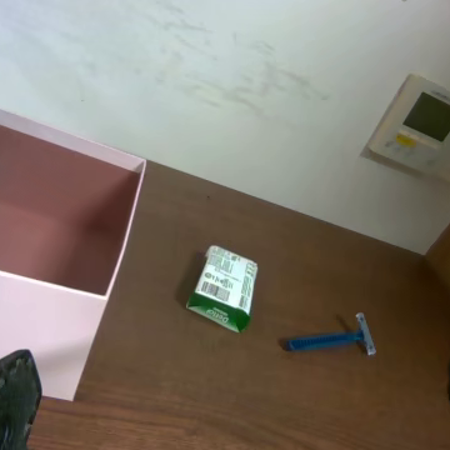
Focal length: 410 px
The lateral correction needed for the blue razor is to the right.
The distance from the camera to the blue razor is 39.4 centimeters.
